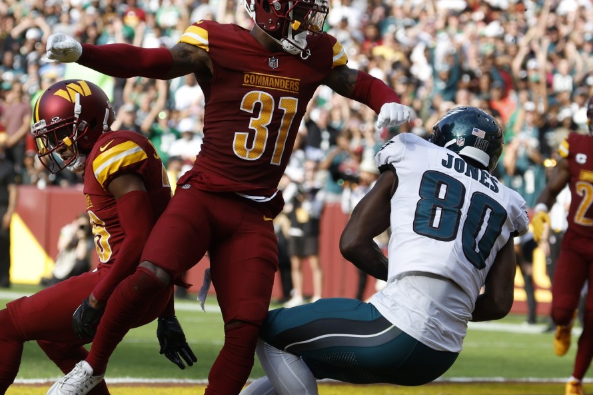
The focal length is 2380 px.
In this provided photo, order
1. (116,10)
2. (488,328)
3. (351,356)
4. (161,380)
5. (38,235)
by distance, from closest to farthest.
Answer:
(351,356) → (161,380) → (488,328) → (38,235) → (116,10)

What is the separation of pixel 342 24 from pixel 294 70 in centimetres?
2835

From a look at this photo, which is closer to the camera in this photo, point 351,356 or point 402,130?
point 351,356

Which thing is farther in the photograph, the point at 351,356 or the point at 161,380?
the point at 161,380

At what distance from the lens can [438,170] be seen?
9.20 meters

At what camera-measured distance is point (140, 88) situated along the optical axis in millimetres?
38135

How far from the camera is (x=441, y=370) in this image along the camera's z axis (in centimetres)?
921

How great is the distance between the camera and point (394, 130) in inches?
1258

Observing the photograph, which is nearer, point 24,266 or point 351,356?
point 351,356

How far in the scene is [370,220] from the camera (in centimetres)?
915

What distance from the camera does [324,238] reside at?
33944 millimetres

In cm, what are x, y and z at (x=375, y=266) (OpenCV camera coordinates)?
(31, 27, 929)

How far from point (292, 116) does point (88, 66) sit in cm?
117

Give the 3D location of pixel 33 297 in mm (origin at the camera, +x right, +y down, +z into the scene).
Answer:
(-1087, 413, 9820)

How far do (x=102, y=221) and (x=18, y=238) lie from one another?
26.3m

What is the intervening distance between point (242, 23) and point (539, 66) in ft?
18.9

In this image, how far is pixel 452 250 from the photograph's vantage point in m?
8.96

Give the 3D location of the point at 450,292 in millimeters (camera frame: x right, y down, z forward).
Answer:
(581, 361, 9007)

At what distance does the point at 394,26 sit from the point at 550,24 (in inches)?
112

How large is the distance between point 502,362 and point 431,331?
1294 centimetres

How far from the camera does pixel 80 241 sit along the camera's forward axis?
1260 inches

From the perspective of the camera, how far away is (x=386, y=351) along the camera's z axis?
8917 millimetres

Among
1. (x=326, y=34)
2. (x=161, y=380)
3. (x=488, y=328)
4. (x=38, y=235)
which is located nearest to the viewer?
(x=326, y=34)
